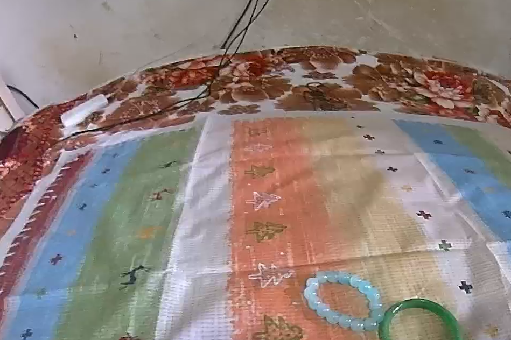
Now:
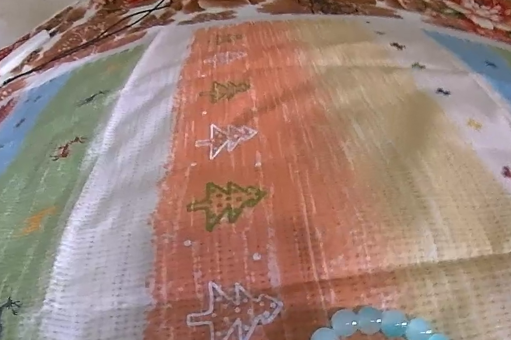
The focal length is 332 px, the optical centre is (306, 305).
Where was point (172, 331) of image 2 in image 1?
[241, 280]
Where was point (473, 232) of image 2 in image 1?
[390, 243]
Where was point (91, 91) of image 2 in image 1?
[166, 159]
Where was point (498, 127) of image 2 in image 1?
[425, 187]
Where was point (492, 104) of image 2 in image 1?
[425, 173]
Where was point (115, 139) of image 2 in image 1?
[194, 194]
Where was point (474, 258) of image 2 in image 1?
[389, 254]
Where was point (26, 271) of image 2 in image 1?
[147, 256]
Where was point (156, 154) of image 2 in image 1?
[224, 205]
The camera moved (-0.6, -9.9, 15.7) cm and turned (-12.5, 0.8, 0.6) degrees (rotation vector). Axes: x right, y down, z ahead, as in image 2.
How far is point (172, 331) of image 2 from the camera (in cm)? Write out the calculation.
Same point in image 1: (241, 280)
Lens distortion: too large to triangulate
Depth ≈ 13.6 cm
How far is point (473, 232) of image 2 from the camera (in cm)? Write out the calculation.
Same point in image 1: (390, 243)
Lens distortion: too large to triangulate
Depth ≈ 16.1 cm
